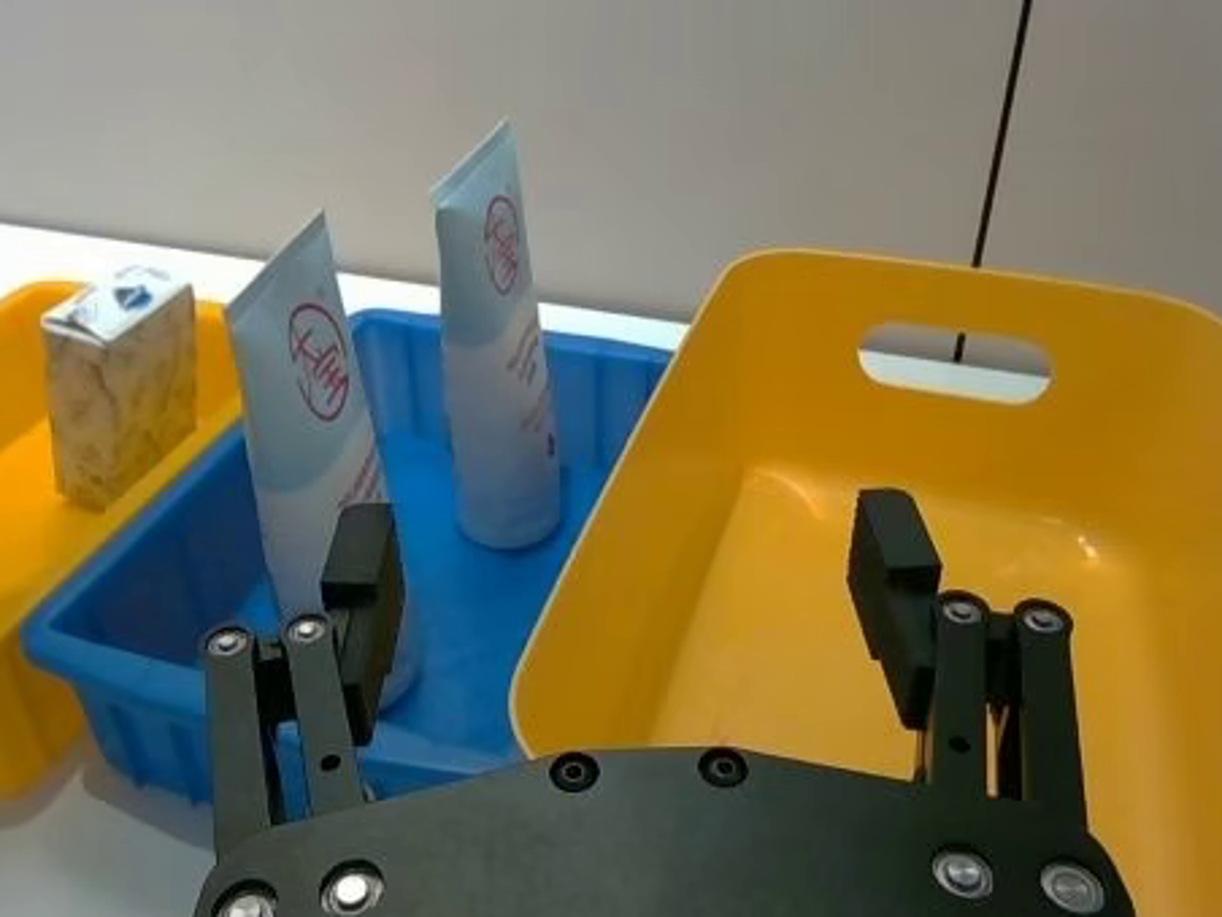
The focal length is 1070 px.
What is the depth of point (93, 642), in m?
0.346
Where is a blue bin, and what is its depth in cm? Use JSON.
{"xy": [601, 382], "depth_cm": 47.5}
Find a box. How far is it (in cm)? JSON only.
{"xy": [123, 342], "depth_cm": 43.1}
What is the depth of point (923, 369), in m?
0.565
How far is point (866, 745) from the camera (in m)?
0.365
